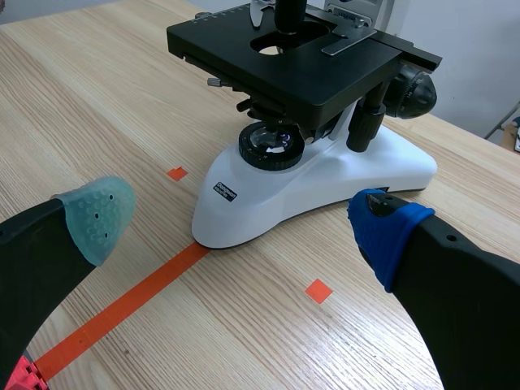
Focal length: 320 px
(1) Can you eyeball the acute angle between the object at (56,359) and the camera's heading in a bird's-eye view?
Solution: 38 deg
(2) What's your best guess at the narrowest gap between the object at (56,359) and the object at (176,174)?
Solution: 3.8 inches
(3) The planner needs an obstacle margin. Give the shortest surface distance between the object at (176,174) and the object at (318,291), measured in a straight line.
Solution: 7.8 inches
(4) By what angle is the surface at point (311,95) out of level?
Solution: 2 deg
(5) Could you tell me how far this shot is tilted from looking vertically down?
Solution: 42 deg
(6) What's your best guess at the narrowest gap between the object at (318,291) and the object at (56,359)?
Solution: 4.1 inches
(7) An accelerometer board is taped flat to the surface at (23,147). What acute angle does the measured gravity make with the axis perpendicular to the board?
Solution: 0 deg
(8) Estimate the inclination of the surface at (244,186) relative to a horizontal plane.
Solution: 25 deg
